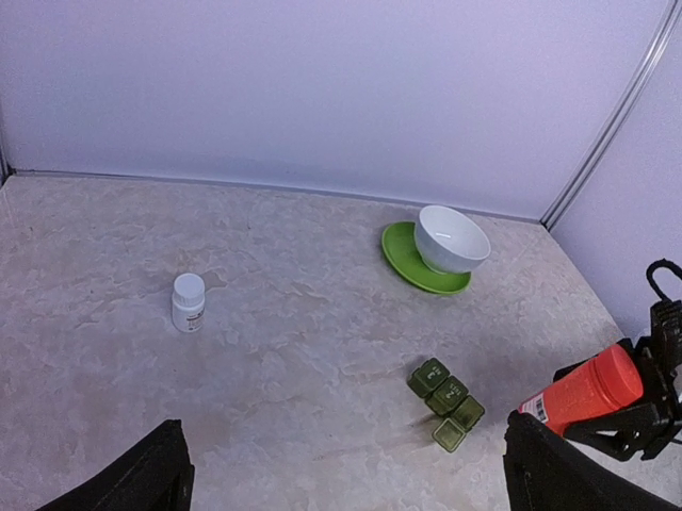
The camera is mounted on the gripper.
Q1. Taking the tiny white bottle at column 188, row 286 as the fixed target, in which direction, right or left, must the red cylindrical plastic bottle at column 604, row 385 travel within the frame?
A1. Left.

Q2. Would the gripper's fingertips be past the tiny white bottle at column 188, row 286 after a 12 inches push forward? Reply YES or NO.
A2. YES.

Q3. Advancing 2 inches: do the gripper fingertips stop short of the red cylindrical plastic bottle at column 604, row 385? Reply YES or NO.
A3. YES.

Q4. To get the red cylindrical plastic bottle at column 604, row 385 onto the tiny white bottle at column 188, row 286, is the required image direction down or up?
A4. Up.

